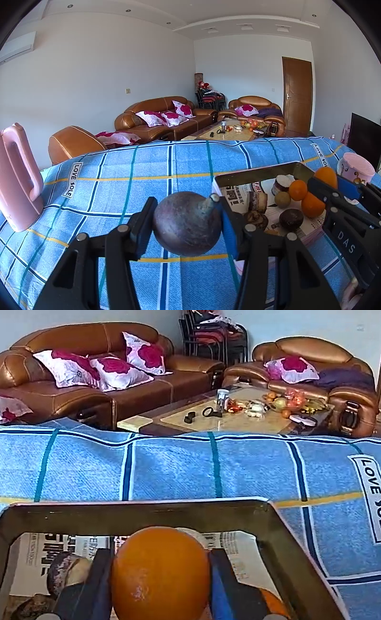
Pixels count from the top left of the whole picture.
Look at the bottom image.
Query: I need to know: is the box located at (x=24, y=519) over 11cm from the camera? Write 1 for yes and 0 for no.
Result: 1
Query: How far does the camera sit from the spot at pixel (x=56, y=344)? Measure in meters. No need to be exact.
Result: Approx. 2.32m.
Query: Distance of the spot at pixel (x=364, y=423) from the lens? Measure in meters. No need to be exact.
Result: Approx. 2.73m.
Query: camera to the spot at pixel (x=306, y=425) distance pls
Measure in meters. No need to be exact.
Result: Approx. 1.65m.
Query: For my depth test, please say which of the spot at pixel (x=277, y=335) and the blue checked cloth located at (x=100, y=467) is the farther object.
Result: The spot at pixel (x=277, y=335).
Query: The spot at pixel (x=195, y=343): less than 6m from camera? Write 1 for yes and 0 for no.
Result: 1
